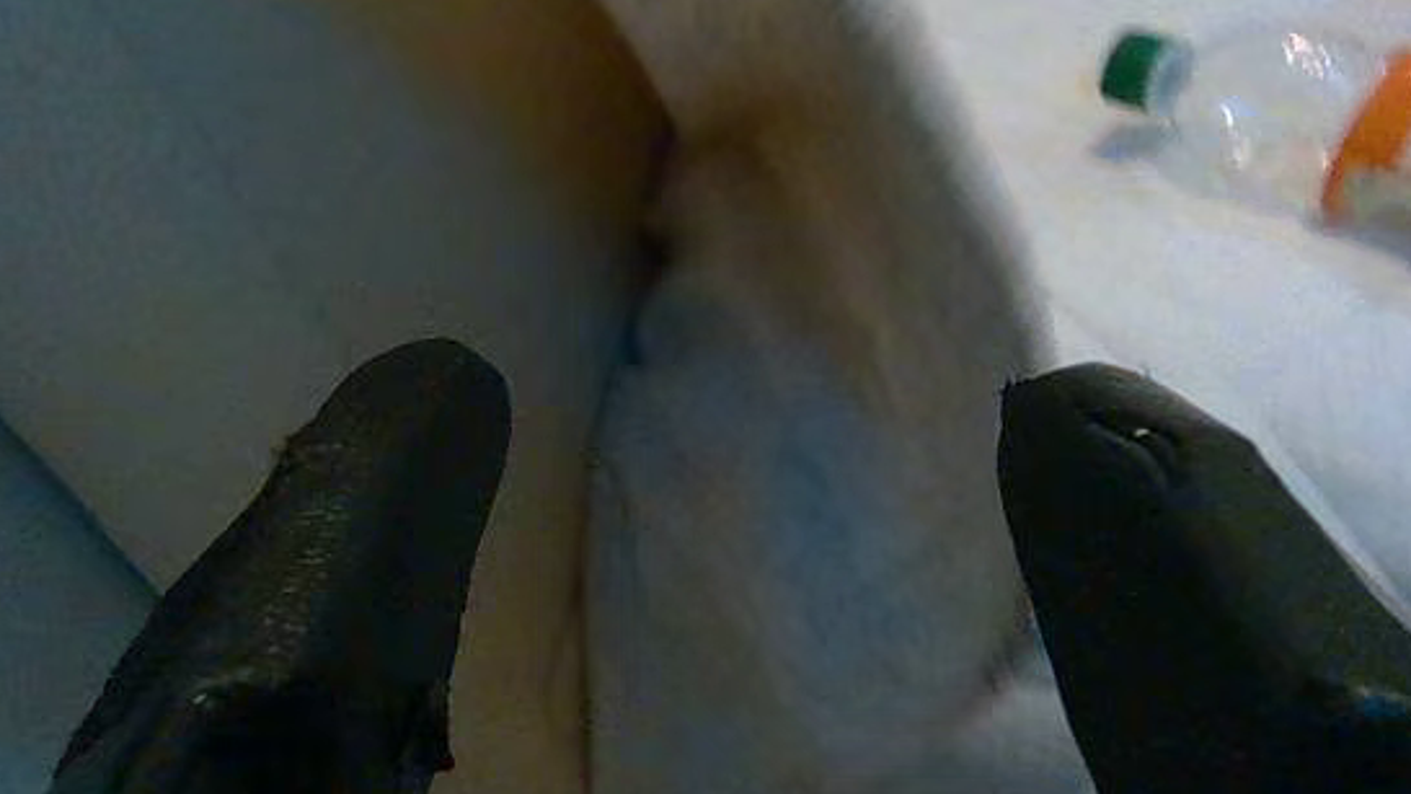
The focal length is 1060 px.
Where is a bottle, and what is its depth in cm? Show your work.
Location: (1321, 143)
Edge pixels: (1285, 211), (1319, 28)
Size in the image = sqrt((1319 - 1285)^2 + (211 - 28)^2) = 186 px
Physical size: about 6.9 cm
Depth = focal length * physical size / size in the image = 1060 * 6.9 / 186 = 39.3 cm
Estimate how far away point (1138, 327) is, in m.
0.354
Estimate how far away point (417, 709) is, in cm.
7.3
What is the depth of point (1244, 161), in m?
0.391
